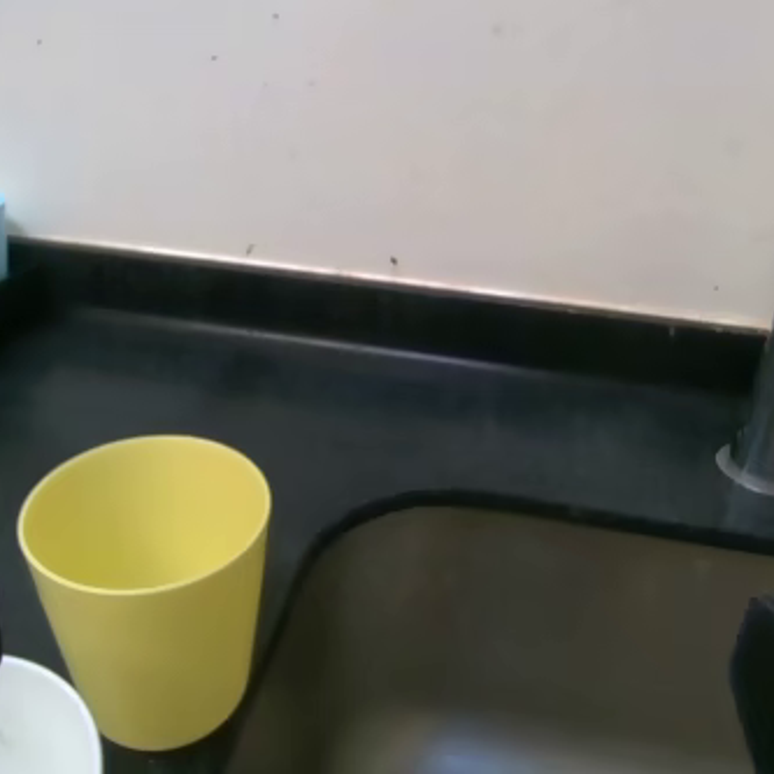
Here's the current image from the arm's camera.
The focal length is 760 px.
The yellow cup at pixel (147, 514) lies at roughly 268 millimetres from the camera.
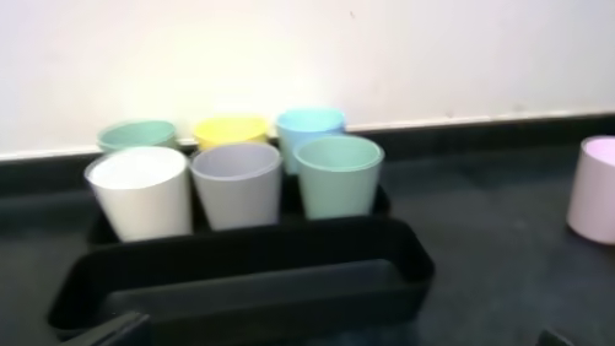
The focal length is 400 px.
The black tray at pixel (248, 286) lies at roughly 340 millimetres from the camera.
